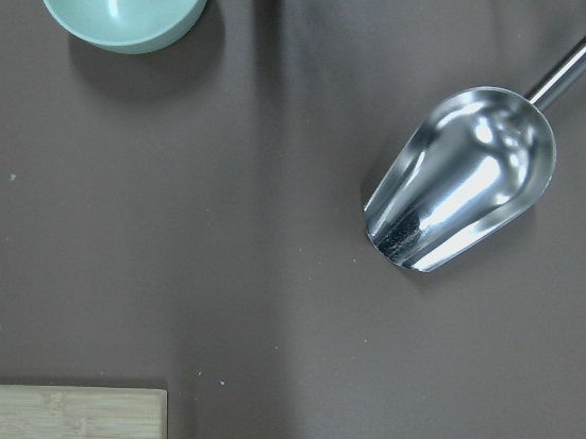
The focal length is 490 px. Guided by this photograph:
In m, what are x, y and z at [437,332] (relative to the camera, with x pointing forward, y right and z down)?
(0.383, 0.113, 0.088)

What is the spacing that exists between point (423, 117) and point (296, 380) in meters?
0.23

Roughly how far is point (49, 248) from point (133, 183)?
89 millimetres

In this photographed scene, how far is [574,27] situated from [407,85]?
141mm

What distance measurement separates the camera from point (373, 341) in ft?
1.27

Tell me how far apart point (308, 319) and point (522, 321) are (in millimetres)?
165

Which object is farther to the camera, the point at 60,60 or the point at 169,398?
the point at 60,60

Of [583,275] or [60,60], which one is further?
[60,60]

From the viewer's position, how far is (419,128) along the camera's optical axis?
366 millimetres

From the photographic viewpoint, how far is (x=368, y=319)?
1.272 ft

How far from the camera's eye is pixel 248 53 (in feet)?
1.36

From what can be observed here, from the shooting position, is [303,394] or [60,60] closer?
[303,394]

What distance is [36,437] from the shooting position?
1.243ft

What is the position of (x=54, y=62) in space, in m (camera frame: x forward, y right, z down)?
(0.426, -0.206, -0.136)

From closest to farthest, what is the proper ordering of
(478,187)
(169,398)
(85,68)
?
(478,187)
(169,398)
(85,68)

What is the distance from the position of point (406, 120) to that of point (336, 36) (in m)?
0.09

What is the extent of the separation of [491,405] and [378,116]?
24.3 cm

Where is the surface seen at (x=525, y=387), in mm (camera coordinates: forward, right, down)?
(375, 178, 129)

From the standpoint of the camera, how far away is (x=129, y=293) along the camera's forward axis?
1.321 feet

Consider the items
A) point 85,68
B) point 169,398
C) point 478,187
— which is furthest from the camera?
point 85,68

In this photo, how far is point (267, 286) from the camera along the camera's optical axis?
1.298 feet

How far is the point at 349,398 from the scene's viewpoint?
0.38 m

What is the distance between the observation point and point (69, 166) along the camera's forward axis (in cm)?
41.6
